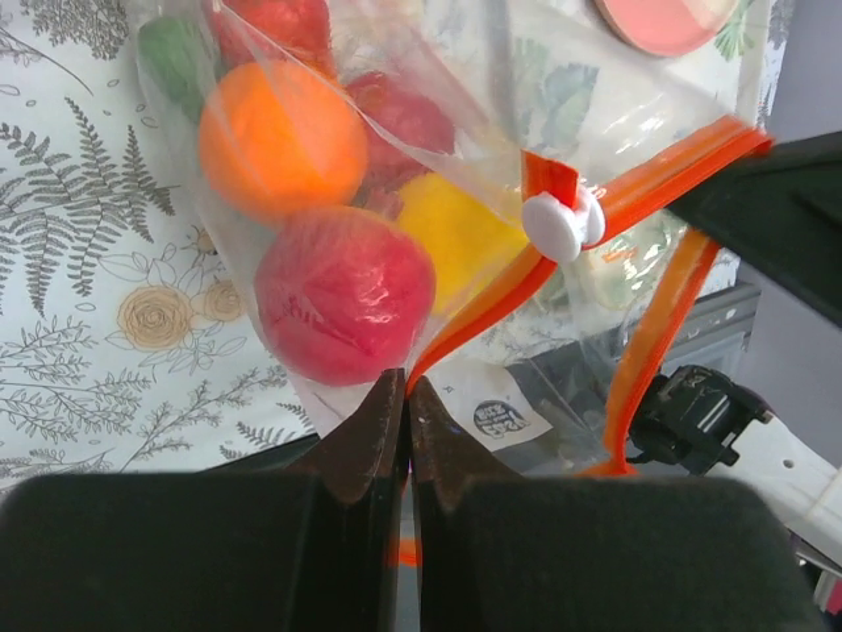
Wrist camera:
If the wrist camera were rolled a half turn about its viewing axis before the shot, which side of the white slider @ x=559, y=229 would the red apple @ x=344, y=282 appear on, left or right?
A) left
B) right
B
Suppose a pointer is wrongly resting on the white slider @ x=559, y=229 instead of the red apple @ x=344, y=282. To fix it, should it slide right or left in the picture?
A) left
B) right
A
